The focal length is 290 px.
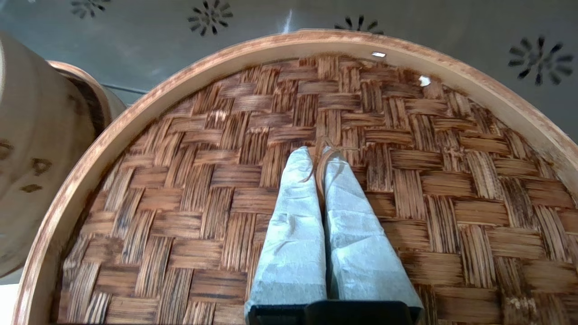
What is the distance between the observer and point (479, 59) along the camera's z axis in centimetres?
39.2

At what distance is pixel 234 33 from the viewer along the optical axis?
0.47 m
